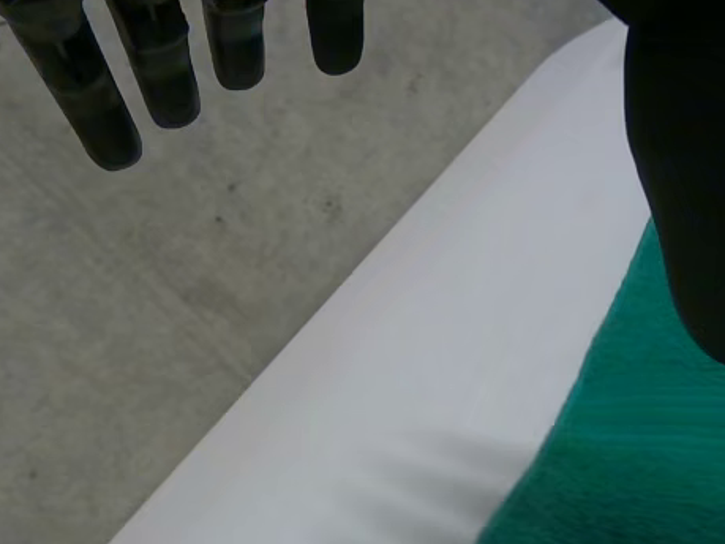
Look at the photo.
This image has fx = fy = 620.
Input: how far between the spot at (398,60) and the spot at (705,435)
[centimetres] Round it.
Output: 67
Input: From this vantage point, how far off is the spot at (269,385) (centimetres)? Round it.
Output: 63
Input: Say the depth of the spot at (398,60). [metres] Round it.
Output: 0.81
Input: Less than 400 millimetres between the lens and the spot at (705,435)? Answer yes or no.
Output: Yes
